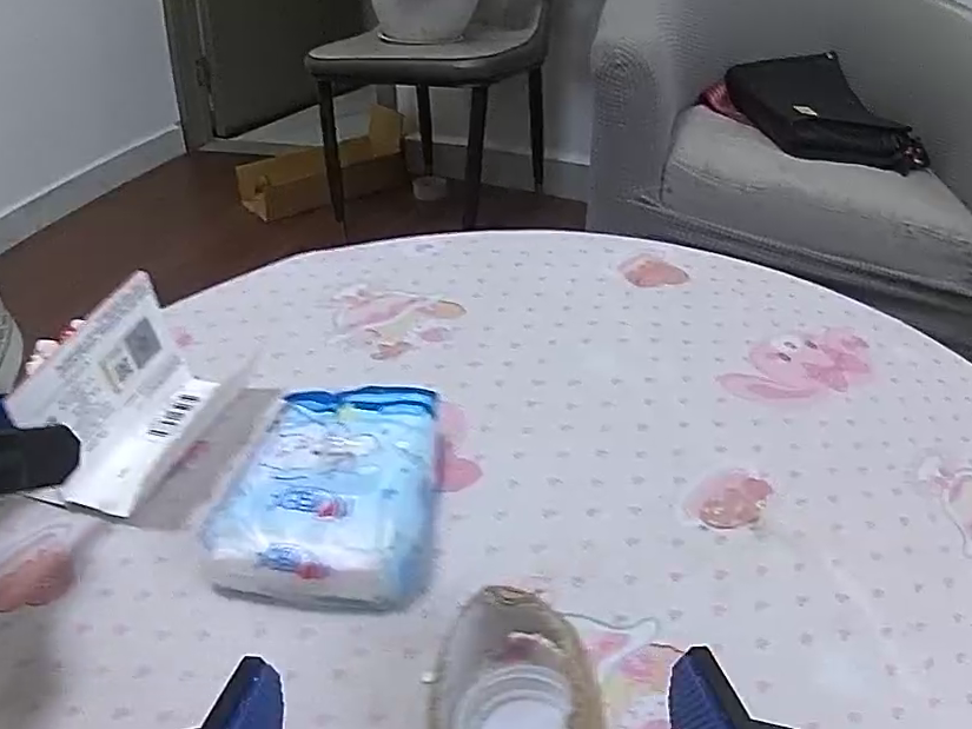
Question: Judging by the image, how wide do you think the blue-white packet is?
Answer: Just about 5.8 centimeters.

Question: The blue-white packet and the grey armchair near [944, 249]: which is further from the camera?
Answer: The grey armchair, it's more distant.

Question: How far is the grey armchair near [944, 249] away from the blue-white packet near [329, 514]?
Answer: It's about 96.6 centimeters.

